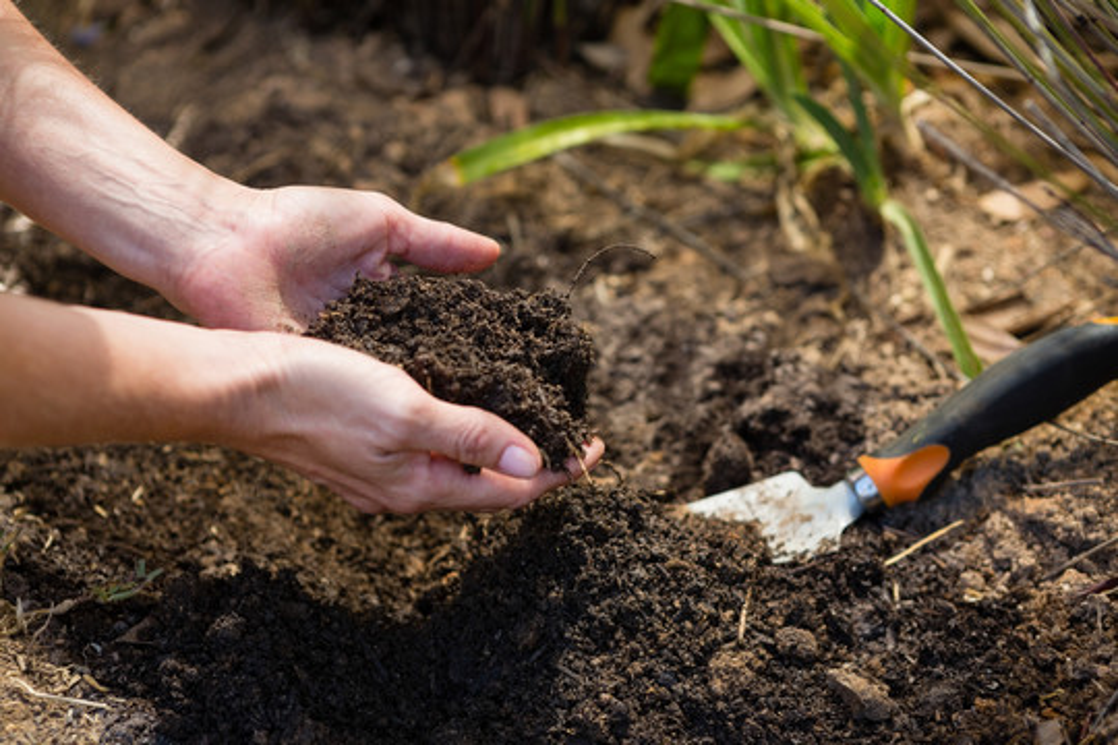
please estimate depth for the green leaf located at column 570, row 137
Answer:
0.938 metres
Checking: how far is the spot at pixel column 220, row 584 from my camera right now?
Answer:
0.719 metres
I need to know which of the spot at pixel column 1079, row 303 and the black handle located at column 996, row 408 is farther from the camera.
Answer:
the spot at pixel column 1079, row 303
